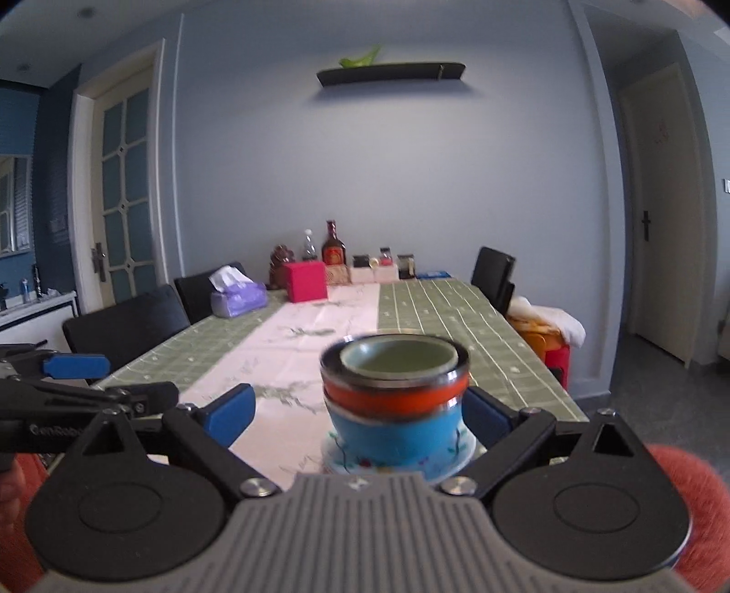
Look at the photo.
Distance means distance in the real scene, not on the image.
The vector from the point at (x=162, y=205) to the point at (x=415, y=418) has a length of 1.70 metres.
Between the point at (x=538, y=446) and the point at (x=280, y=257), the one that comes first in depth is the point at (x=538, y=446).
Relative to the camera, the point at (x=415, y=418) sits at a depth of 0.24 metres.
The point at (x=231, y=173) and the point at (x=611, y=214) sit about 1.78 metres from each other.
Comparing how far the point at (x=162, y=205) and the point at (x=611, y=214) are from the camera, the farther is the point at (x=162, y=205).
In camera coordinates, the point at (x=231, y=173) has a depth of 1.40 metres.
